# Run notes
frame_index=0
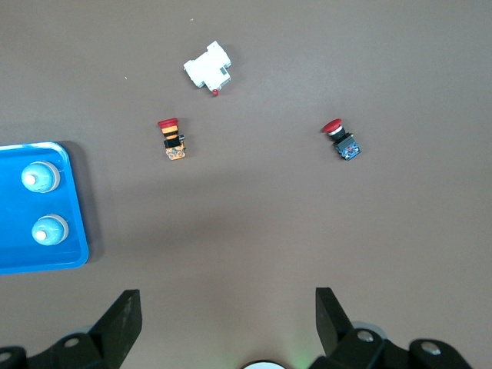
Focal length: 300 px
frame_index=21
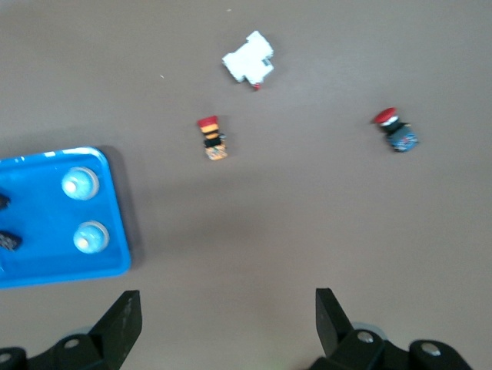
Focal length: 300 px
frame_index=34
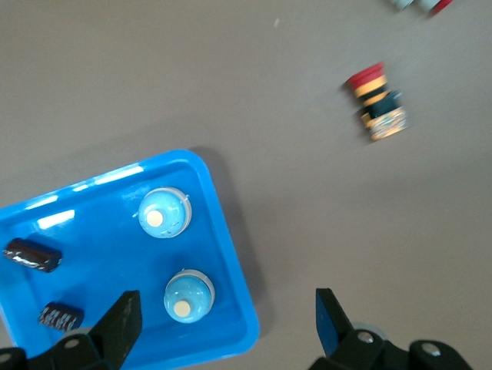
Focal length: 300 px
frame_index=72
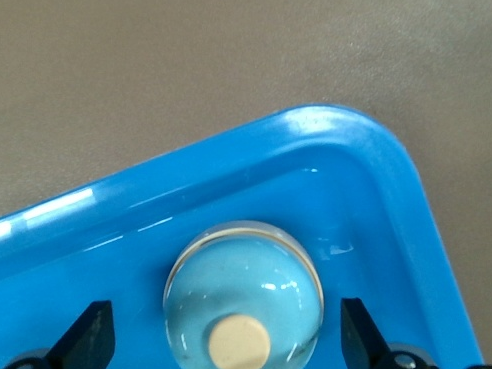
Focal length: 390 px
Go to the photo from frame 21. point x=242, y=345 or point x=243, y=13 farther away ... Point x=242, y=345
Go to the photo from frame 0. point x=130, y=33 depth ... 21.9in
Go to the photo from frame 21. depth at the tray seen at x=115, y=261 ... 24.3in
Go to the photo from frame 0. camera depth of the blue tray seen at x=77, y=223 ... 23.4in
